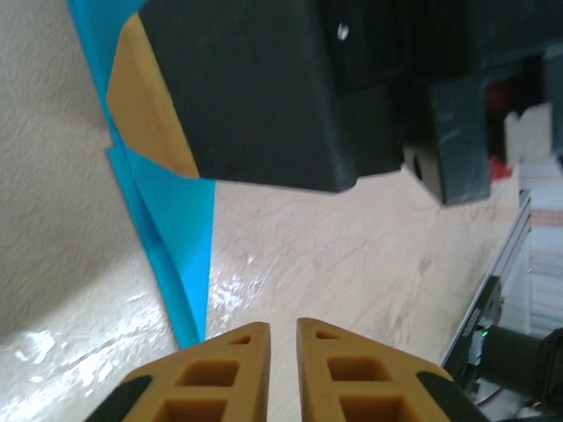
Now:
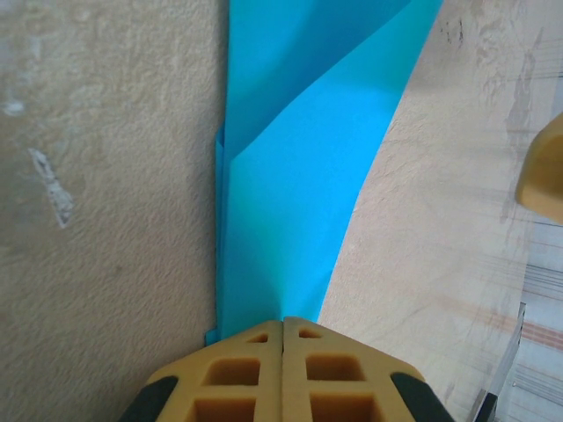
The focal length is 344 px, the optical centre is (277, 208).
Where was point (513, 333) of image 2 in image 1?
[515, 221]
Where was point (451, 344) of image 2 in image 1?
[413, 219]
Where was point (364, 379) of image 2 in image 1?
on the gripper
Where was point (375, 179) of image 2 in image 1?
hidden
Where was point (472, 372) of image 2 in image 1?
[458, 252]
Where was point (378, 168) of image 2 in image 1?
hidden
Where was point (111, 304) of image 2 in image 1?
out of view
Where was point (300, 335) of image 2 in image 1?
on the gripper
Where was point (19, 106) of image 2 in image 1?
out of view
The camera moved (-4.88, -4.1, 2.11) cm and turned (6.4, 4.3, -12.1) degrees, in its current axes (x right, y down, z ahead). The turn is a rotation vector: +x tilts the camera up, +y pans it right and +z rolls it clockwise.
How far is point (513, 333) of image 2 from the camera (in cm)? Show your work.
In image 1: (515, 221)
Lens distortion: small
Without the rotation = (515, 221) rotated by (-6.4, -4.3, 12.1) degrees = (471, 304)
Parallax in x = 471 - 513 = -42 px
Pixels from centre = 471 - 277 = 194 px
Depth = (focal length * move right - pixels from centre * move ahead) / parallax = (344 * (-4.88) - 194 * 2.11) / (-42) = (-1678.72 - 409.34) / (-42) = -2088.06 / (-42) = 49.7 cm
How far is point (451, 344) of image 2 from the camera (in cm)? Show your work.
In image 1: (413, 219)
Lens distortion: small
Without the rotation = (413, 219) rotated by (-6.4, -4.3, 12.1) degrees = (377, 282)
Parallax in x = 377 - 451 = -74 px
Pixels from centre = 377 - 277 = 100 px
Depth = (focal length * move right - pixels from centre * move ahead) / parallax = (344 * (-4.88) - 100 * 2.11) / (-74) = (-1678.72 - 211) / (-74) = -1889.72 / (-74) = 25.5 cm
